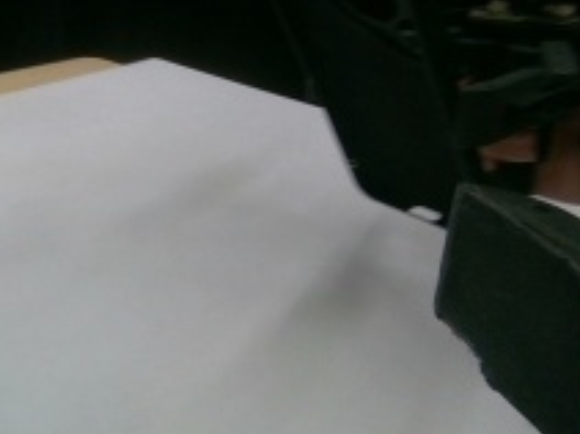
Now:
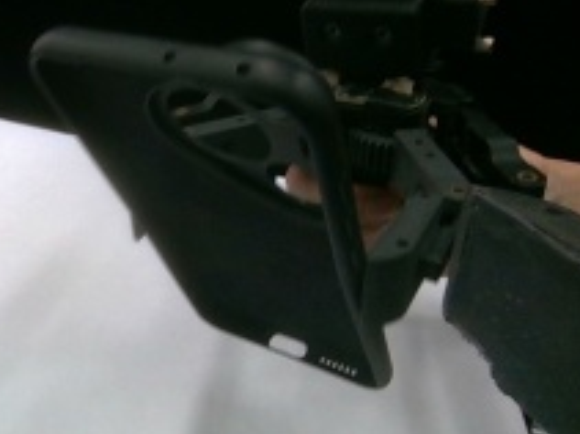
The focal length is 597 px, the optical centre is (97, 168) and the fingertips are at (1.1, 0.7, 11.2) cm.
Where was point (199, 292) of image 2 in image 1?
[356, 165]
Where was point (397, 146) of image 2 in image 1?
[541, 52]
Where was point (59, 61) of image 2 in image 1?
out of view
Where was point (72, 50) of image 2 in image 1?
out of view
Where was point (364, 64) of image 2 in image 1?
out of view
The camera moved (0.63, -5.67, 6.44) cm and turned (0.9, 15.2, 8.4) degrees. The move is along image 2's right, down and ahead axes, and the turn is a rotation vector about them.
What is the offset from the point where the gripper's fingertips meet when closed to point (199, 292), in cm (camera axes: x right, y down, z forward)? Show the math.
Same point in image 1: (356, 165)
Lens distortion: small
Without the rotation = (356, 165) rotated by (-0.9, -15.2, -8.4) degrees = (182, 150)
Shift in y = 150 - 292 = -142 px
Pixels from centre = 150 - 168 = -18 px
Depth = (focal length * move down - pixels from centre * move ahead) / shift = (597 * (-5.67) - (-18) * 6.44) / (-142) = (-3384.99 - (-115.92)) / (-142) = -3269.07 / (-142) = 23.0 cm
Right of the camera = (x - centre x) * depth / focal length = (199 - 97) * 23.0 / 597 = 3.9 cm
Down from the camera = (y - centre y) * depth / focal length = (292 - 168) * 23.0 / 597 = 4.8 cm
Offset = (right, down, depth) - fingertips = (3.9, 4.8, 23.0) - (1.1, 0.7, 11.2) = (2.8, 4.1, 11.8) cm
Would the fingertips close on that exact spot? no
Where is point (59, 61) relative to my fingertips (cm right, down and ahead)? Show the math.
Same point in image 1: out of view, so can't triangulate
Estimated depth ~ 14.9 cm
Right of the camera = (x - centre x) * depth / focal length = (59 - 97) * 14.9 / 597 = -0.9 cm
Down from the camera = (y - centre y) * depth / focal length = (61 - 168) * 14.9 / 597 = -2.7 cm
Offset = (right, down, depth) - fingertips = (-0.9, -2.7, 14.9) - (1.1, 0.7, 11.2) = (-2.0, -3.4, 3.7) cm
Would the fingertips close on that exact spot? no
